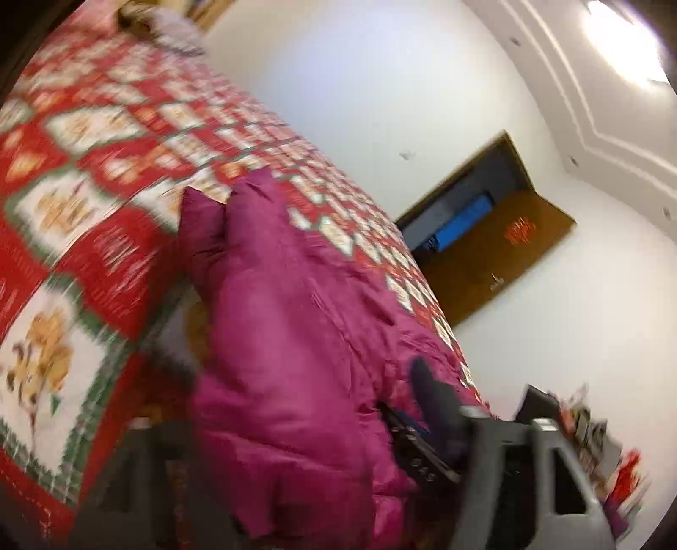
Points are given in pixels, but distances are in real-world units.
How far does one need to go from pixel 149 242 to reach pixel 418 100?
242.6cm

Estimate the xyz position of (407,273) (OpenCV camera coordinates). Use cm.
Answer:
(21.3, -5.9, 82.2)

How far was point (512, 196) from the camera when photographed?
2.441 m

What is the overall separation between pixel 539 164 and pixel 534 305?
1.719 meters

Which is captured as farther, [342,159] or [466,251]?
[466,251]

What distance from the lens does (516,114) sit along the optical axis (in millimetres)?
1761

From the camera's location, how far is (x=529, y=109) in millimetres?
1699

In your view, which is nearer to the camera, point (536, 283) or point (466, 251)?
point (536, 283)

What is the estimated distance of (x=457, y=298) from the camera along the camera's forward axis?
247.1cm

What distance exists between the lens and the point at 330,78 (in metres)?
1.596

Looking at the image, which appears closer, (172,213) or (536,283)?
(172,213)

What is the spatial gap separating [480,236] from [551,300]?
3.780 ft

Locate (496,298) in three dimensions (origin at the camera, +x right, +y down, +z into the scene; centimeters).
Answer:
(149.6, 6.9, 221.3)

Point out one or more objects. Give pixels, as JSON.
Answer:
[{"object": "jacket", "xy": [288, 339]}, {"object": "quilt", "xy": [85, 169]}]

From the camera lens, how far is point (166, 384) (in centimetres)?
11.4

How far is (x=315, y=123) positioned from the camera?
6.038 feet

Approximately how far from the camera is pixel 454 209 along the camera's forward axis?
13.679 ft

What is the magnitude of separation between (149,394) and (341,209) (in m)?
0.684
